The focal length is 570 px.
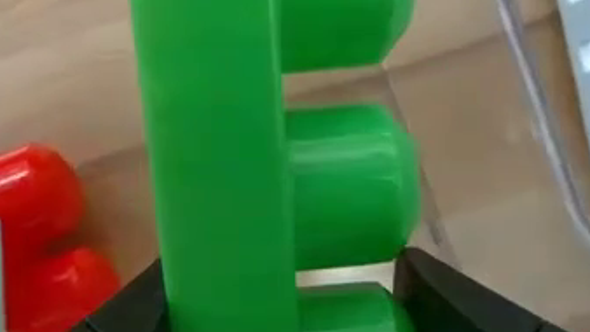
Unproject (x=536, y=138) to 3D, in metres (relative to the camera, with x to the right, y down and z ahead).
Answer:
(0.074, -0.008, 0.182)

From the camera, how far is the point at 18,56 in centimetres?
16.6

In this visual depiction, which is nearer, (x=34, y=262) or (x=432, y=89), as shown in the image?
(x=34, y=262)

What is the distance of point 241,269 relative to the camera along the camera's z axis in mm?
77

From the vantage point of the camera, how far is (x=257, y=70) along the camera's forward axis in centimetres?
7.2

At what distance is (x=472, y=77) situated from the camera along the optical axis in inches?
7.03

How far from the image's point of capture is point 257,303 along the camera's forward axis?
3.07 inches

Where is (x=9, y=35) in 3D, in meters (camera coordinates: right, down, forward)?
(-0.087, -0.040, 0.165)

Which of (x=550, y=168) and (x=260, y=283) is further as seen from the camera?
(x=550, y=168)

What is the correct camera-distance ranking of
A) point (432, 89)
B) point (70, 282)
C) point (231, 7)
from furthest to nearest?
point (432, 89) → point (70, 282) → point (231, 7)

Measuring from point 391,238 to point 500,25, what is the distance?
4.50 inches

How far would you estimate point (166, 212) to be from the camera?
2.96 inches

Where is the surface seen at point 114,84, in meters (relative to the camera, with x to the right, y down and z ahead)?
(-0.055, -0.025, 0.169)

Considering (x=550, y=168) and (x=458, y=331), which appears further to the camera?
(x=550, y=168)

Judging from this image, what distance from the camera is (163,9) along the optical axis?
0.070m

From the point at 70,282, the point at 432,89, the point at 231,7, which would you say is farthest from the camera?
the point at 432,89

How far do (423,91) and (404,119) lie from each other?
0.010 meters

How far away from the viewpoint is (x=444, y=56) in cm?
17.7

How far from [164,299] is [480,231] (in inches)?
5.04

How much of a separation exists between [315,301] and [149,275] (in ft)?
0.089

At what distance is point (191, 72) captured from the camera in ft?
0.235

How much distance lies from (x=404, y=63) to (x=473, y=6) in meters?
0.027

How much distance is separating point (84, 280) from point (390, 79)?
0.107 m
